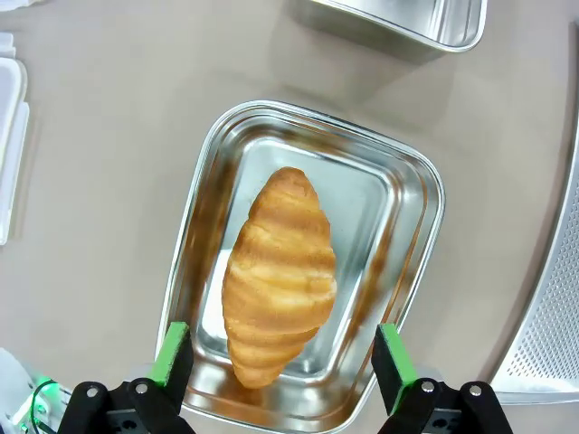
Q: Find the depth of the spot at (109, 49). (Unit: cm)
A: Around 18.9 centimetres.
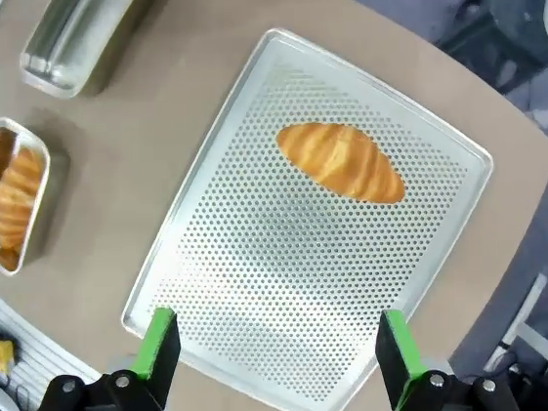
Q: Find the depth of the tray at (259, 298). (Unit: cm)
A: Around 40.5 centimetres.
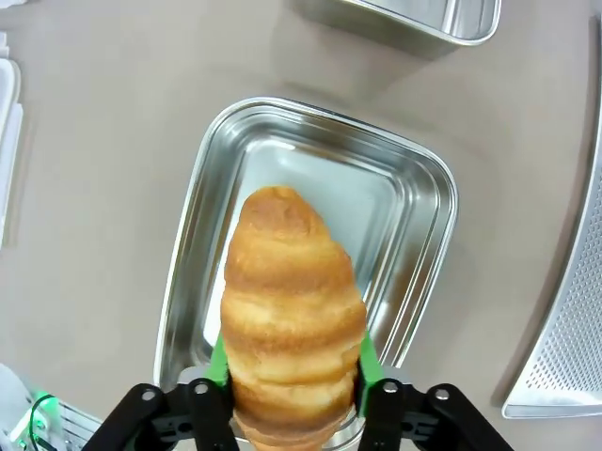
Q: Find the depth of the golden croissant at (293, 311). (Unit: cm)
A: Around 10.1 centimetres.
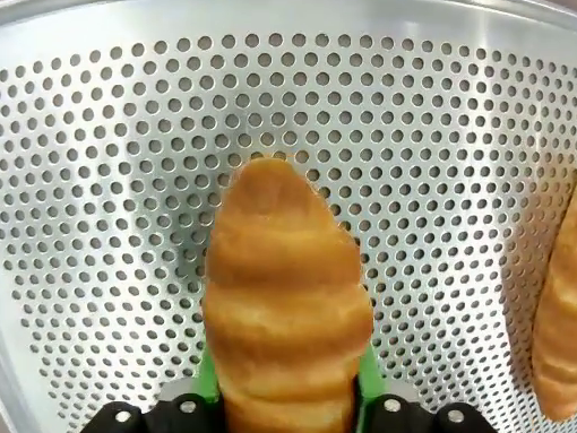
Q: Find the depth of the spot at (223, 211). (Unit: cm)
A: Around 11.1 centimetres.
